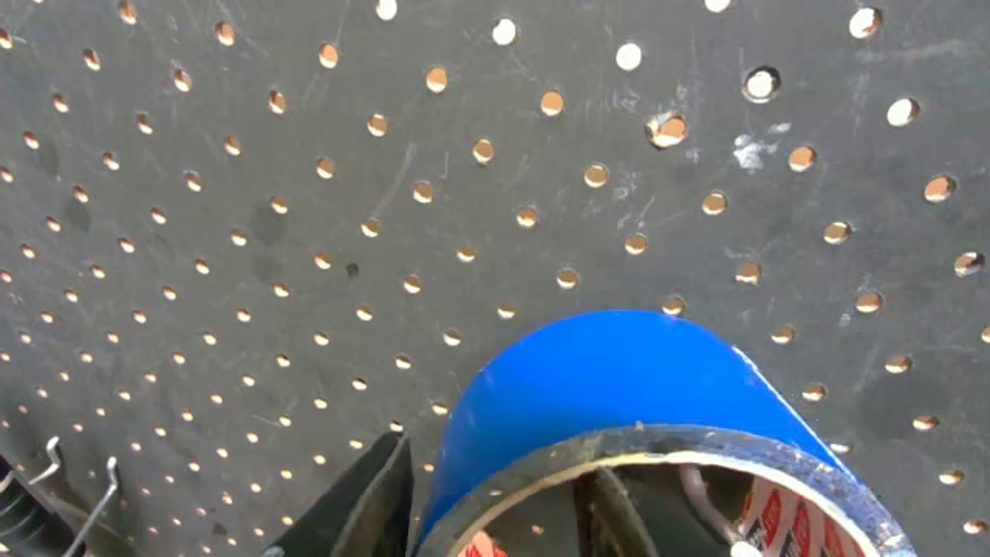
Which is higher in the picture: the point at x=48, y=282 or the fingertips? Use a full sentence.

The point at x=48, y=282 is higher in the picture.

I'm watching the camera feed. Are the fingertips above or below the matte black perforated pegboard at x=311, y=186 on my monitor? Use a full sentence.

In the camera image, the fingertips are below the matte black perforated pegboard at x=311, y=186.

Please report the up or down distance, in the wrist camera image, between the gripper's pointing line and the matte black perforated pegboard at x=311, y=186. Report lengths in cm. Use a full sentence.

In the gripper's own frame, the matte black perforated pegboard at x=311, y=186's up/down displacement from the approach line is 3 cm up.

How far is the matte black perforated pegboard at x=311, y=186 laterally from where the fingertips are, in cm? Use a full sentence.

The left/right gap between the gripper fingers and the matte black perforated pegboard at x=311, y=186 measures 5 cm left.

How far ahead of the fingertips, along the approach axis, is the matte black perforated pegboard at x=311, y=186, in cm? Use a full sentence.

The gripper's remaining advance to be level with the matte black perforated pegboard at x=311, y=186 is 6 cm.

